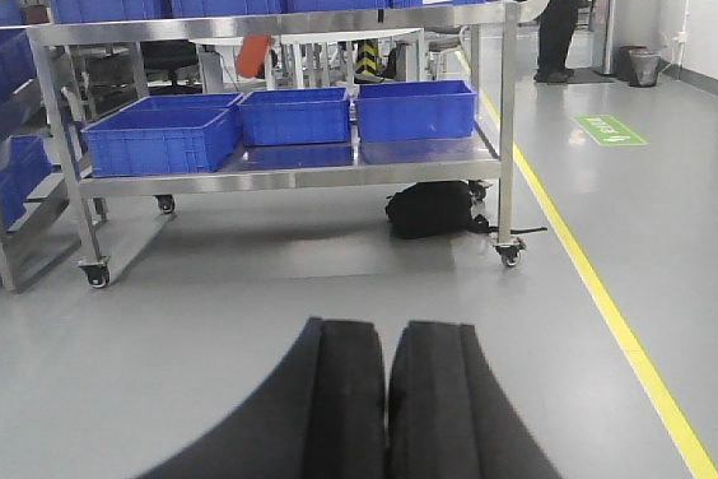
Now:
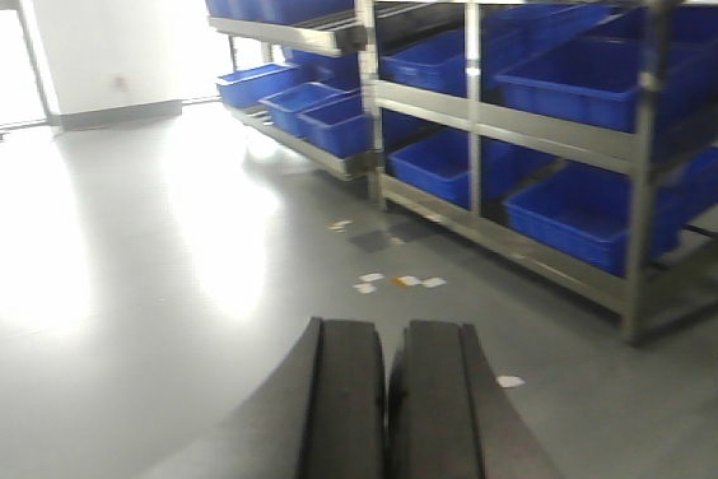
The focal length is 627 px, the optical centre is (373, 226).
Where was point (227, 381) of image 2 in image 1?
[240, 348]
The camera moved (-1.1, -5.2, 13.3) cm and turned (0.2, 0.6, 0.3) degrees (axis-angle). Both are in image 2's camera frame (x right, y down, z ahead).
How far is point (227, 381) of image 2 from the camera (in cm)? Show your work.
In image 1: (240, 348)
Lens distortion: small
With the camera's turn undone = (240, 348) rotated by (-0.2, -0.6, -0.3) degrees = (234, 351)
Shift in y = 351 - 381 = -30 px
Pixels from centre = 351 - 226 = 125 px
Depth = (focal length * move down - pixels from centre * move ahead) / shift = (627 * (-5.2) - 125 * 13.3) / (-30) = (-3260.4 - 1662.5) / (-30) = -4922.9 / (-30) = 164.1 cm
